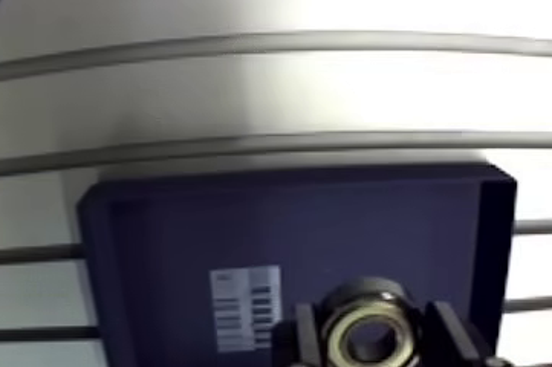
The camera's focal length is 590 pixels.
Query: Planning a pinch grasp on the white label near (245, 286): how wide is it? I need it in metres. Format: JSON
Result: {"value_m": 0.036}
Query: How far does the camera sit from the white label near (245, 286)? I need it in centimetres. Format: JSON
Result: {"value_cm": 30.7}
